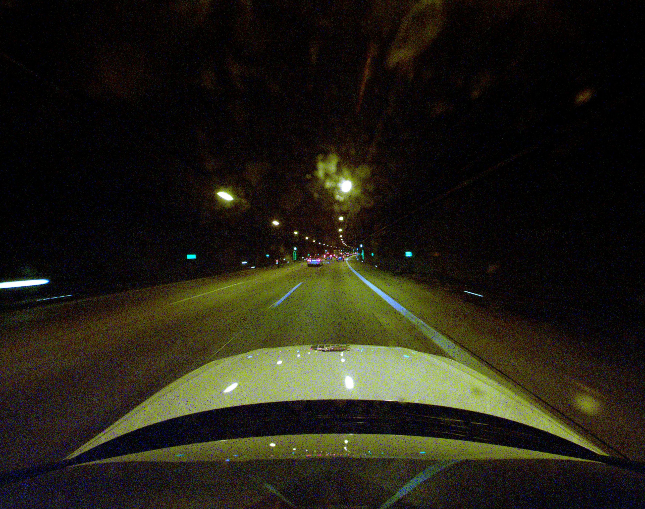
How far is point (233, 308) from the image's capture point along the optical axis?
692 cm

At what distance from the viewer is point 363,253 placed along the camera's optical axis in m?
52.8

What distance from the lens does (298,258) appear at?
6208cm

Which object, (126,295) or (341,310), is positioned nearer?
(341,310)

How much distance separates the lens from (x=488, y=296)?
762 centimetres

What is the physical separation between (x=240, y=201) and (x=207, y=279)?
5.31 metres

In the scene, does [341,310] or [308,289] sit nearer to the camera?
[341,310]

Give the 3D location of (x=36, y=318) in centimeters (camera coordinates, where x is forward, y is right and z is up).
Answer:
(607, -730, -163)

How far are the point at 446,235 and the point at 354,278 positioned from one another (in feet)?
19.5

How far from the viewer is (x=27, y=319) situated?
5.94 meters

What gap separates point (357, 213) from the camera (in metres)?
20.6

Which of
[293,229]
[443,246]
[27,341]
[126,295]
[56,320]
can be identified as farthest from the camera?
[293,229]

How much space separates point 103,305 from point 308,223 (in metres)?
20.7

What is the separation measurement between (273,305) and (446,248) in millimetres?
8823

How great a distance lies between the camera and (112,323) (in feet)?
17.8

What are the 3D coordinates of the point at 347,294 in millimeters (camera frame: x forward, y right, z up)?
(9082, 748, -1542)

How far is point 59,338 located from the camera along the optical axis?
4.54 m

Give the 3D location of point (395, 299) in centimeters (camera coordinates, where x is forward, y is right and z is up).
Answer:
(796, 227, -151)

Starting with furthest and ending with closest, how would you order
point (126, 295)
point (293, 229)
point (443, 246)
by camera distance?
point (293, 229) > point (443, 246) > point (126, 295)

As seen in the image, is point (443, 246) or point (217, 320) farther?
point (443, 246)

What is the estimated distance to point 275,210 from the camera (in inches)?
733

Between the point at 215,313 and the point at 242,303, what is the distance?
1231 millimetres

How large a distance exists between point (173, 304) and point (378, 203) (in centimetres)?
1452
